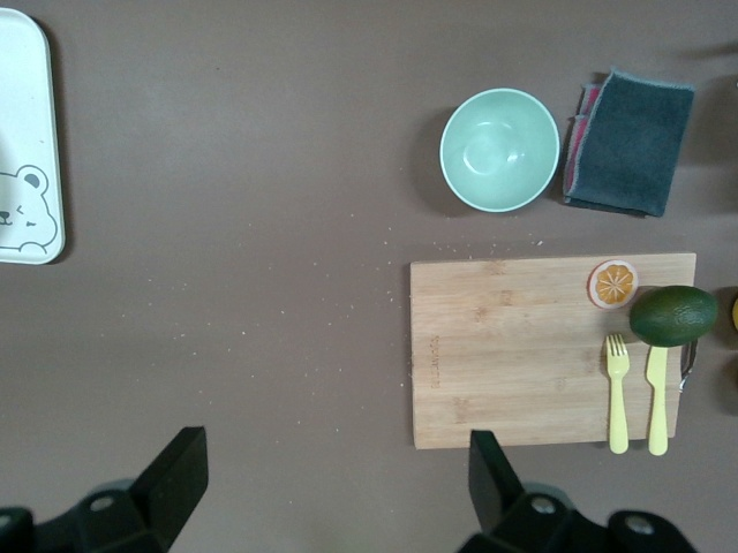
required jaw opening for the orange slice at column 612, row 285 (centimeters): 6
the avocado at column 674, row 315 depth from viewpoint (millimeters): 460
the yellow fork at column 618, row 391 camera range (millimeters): 535
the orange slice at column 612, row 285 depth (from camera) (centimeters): 51
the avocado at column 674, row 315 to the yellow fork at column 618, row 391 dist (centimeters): 12
